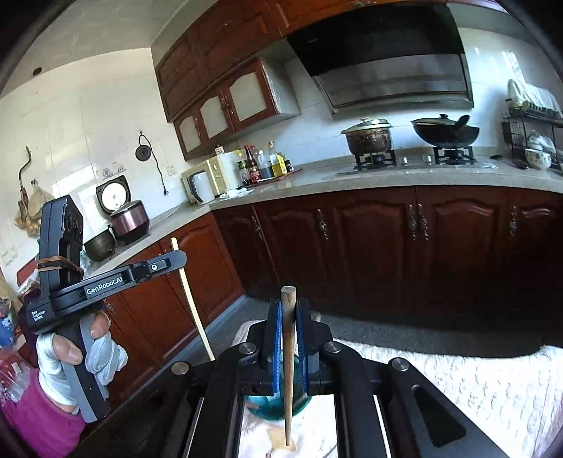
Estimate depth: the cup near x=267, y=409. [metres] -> 0.283 m
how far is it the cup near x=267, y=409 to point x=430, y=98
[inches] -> 55.6 in
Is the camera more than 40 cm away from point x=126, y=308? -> yep
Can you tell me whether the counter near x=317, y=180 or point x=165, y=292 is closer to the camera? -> the counter near x=317, y=180
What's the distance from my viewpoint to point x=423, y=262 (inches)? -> 30.1 in
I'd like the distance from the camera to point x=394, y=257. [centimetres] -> 83.7 cm
